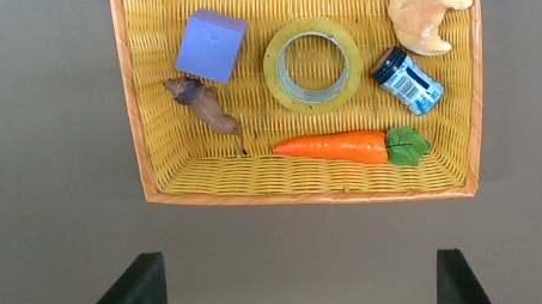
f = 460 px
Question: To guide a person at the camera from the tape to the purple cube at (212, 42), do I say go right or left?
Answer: Left.

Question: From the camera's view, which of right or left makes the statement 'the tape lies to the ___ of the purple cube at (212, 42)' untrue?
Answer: Left.

